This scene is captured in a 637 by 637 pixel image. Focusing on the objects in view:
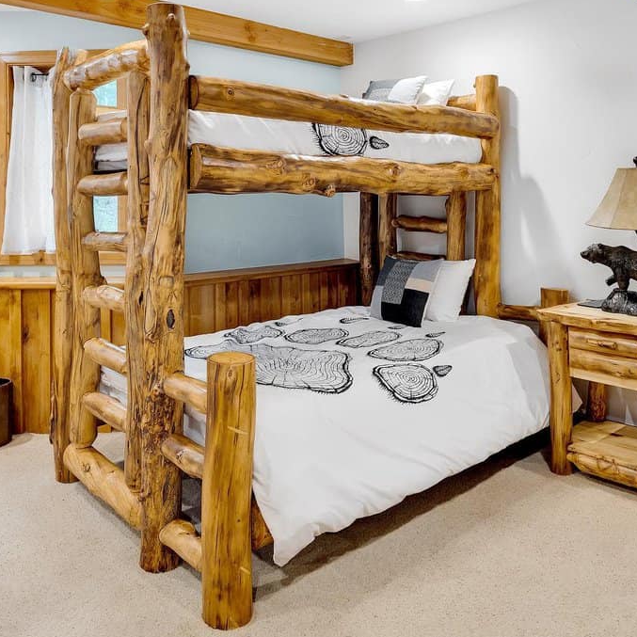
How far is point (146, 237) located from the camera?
2275 mm

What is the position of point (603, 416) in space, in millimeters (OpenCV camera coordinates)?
(1495, 514, 3523)

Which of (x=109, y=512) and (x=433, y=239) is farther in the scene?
(x=433, y=239)

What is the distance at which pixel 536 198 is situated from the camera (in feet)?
12.1

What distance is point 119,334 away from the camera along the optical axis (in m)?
3.66

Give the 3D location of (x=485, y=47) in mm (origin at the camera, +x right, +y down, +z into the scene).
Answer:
(949, -1536, 3814)

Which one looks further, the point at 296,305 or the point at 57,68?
the point at 296,305

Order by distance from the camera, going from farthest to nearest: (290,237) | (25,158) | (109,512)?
(290,237), (25,158), (109,512)

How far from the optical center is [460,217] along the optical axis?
393cm

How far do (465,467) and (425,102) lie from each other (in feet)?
6.75

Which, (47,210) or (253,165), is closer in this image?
(253,165)

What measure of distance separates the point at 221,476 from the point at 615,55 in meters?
2.81

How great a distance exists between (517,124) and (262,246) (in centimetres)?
177

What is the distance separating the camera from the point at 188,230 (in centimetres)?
414

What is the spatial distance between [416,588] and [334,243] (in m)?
3.05

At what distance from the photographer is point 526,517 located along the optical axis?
106 inches

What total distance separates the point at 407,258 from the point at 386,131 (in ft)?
3.83

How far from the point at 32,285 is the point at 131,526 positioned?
61.4 inches

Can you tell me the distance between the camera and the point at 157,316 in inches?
88.5

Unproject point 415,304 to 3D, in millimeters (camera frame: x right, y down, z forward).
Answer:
(513, -74, 3554)

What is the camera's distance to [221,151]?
7.97 feet

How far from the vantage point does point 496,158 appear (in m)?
3.64

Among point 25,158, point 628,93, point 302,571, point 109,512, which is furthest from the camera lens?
point 25,158
